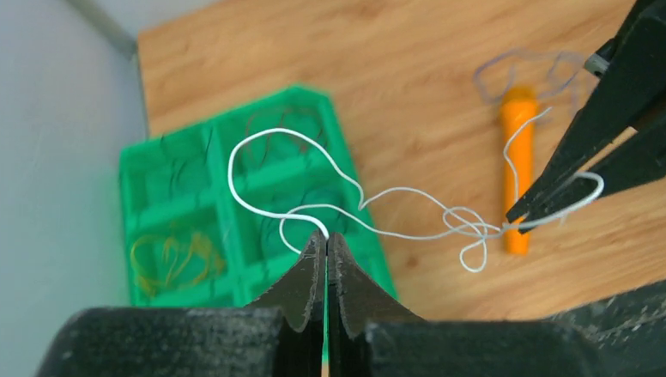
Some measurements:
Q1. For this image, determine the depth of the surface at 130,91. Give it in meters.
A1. 0.706

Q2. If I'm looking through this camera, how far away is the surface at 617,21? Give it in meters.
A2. 0.567

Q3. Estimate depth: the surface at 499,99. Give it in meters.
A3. 0.559

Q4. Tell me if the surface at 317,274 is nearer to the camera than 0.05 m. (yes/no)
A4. no

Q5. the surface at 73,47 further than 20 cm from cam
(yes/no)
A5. yes

